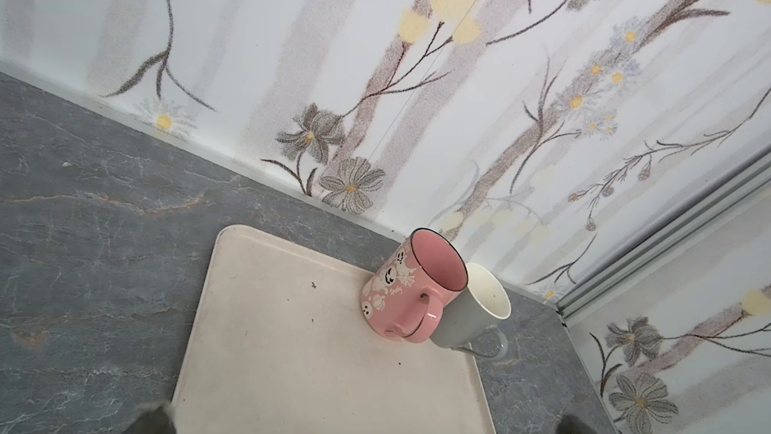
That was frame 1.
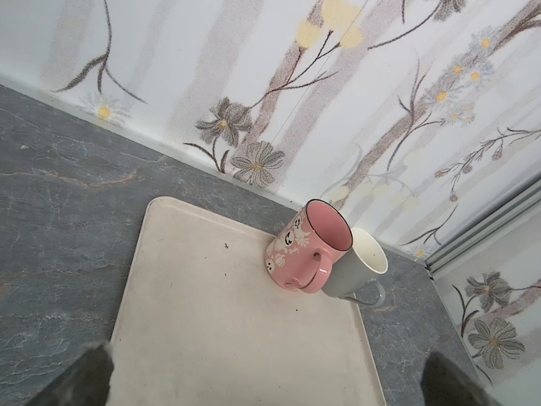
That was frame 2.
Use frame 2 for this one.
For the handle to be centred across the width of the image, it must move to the left.
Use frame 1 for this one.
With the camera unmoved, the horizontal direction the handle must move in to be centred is left.
